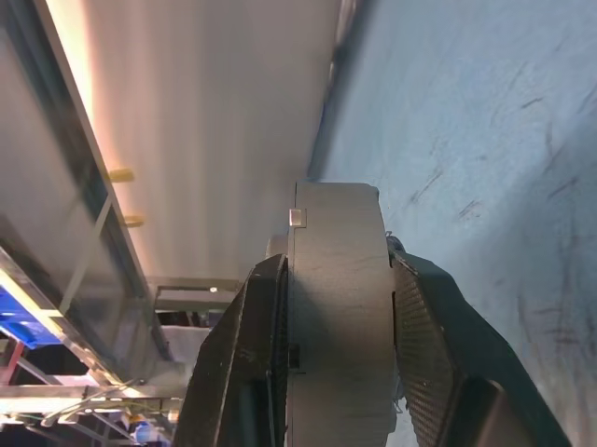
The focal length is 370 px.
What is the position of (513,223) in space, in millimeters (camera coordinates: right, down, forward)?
(101, 0, 168)

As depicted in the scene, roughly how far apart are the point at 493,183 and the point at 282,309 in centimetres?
15.2

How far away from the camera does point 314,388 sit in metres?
0.09

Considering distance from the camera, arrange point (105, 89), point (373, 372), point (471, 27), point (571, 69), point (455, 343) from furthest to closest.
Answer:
1. point (105, 89)
2. point (471, 27)
3. point (571, 69)
4. point (373, 372)
5. point (455, 343)

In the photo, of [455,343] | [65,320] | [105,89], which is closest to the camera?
[455,343]

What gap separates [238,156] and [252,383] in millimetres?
763

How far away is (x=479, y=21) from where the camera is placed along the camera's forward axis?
204 millimetres

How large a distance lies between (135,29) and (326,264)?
0.63 meters

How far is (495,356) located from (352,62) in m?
0.54

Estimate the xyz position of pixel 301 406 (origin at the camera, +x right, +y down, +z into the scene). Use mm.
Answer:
(2, 43, 86)

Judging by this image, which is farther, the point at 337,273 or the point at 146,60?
the point at 146,60

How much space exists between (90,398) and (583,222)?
976 mm

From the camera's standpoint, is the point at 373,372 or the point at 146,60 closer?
the point at 373,372

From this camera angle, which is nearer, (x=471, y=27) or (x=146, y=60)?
(x=471, y=27)

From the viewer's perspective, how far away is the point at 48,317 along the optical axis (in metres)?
0.53

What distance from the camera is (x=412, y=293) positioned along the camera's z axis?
0.08m

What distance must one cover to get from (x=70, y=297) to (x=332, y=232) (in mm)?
612

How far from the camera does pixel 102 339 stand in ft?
2.38

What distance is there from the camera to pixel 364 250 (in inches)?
3.69

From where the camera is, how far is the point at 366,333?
0.09 meters

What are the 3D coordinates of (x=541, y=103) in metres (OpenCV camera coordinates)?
(0.106, -0.052, 0.156)

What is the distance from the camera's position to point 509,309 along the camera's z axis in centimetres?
16.5

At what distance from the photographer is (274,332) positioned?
0.225 feet
